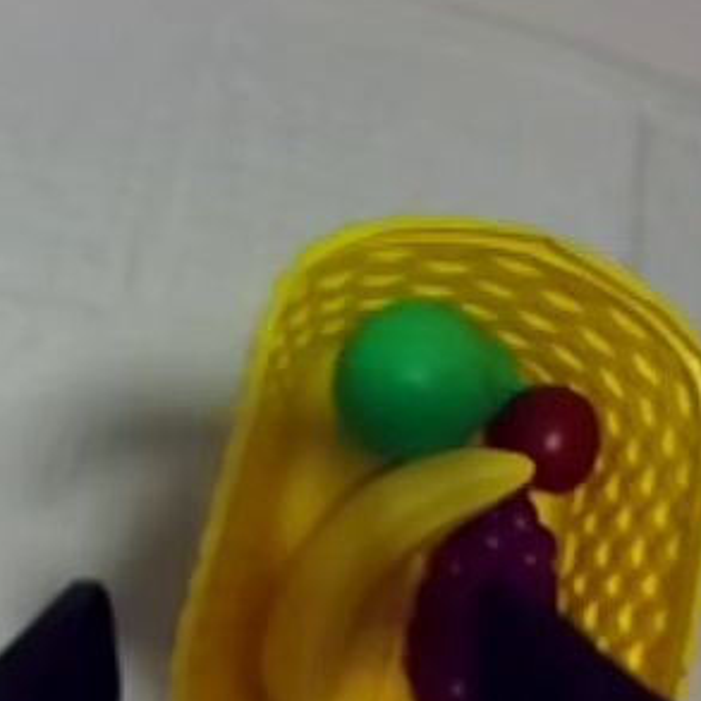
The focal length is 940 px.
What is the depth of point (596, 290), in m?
0.331
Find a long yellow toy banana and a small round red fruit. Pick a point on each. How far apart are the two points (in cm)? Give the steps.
Long yellow toy banana: at (369, 558), depth ≈ 34.4 cm
Small round red fruit: at (549, 434), depth ≈ 36.6 cm
Offset in the image plane ≈ 8.6 cm
Depth offset = 36.6 - 34.4 = 2.2 cm
Total distance = √(offset in the image plane² + depth offset²) = √(8.6² + 2.2²) = 8.9 cm
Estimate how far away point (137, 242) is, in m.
0.399
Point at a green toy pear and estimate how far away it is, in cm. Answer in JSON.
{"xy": [419, 379], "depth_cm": 34.8}
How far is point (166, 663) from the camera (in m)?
0.368
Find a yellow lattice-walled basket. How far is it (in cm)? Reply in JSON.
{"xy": [671, 403], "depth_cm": 34.5}
